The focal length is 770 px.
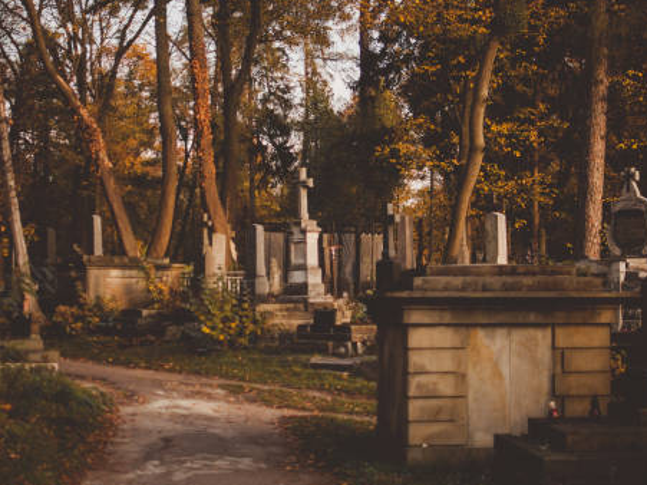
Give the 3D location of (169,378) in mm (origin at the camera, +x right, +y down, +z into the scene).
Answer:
(-2838, 2506, 14156)

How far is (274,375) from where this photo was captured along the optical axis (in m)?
14.3

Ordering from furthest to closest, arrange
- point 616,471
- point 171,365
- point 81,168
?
point 81,168, point 171,365, point 616,471

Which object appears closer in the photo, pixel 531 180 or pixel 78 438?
pixel 78 438

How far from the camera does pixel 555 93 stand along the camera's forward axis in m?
27.5

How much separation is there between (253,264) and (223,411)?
983cm

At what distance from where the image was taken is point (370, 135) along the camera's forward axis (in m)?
29.4

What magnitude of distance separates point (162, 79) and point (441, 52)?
378 inches

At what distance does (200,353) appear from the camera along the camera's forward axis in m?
16.6

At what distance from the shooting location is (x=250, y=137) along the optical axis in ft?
127

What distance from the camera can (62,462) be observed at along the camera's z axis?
757 centimetres

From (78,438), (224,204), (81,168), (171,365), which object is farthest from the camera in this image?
(81,168)

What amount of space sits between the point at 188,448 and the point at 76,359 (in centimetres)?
893

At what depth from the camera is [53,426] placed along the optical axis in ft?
28.6

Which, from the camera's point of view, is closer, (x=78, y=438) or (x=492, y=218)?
(x=78, y=438)

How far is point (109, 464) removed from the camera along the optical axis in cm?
799

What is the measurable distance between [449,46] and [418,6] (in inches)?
163

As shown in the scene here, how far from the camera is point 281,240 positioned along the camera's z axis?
26.3m

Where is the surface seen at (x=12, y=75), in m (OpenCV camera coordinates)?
(-11.34, -6.09, 27.75)

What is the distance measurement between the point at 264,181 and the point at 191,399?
97.8 ft

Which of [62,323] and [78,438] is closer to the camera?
[78,438]

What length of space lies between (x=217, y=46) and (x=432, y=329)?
2476cm

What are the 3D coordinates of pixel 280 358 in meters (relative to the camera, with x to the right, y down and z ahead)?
(-0.89, 2.40, 15.92)
